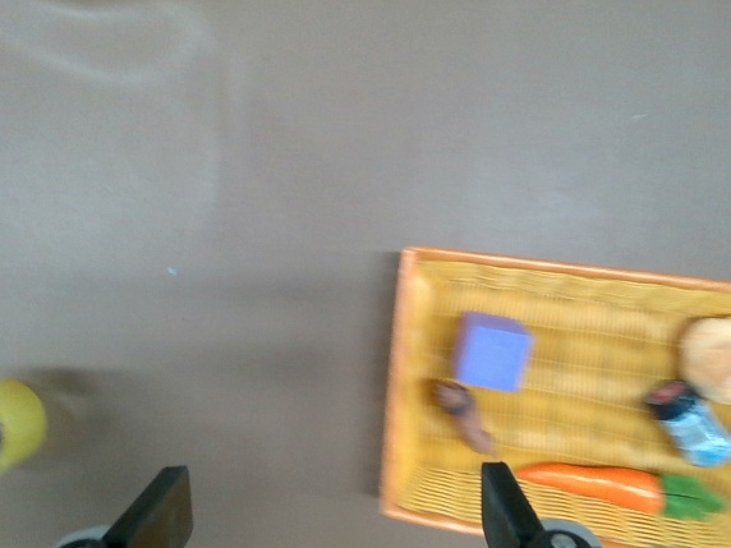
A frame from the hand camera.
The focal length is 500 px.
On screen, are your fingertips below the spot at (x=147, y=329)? Yes.
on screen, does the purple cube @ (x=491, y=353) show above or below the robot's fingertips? In the picture, the purple cube @ (x=491, y=353) is above the robot's fingertips.
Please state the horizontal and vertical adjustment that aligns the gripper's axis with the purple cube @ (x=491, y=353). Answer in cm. It's 13.1 cm right and 3.8 cm down.
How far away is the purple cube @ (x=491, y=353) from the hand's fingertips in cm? I estimate 34.5 cm.
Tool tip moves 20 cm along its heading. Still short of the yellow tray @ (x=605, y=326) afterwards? Yes.
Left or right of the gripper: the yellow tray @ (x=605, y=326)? Right for the yellow tray @ (x=605, y=326).
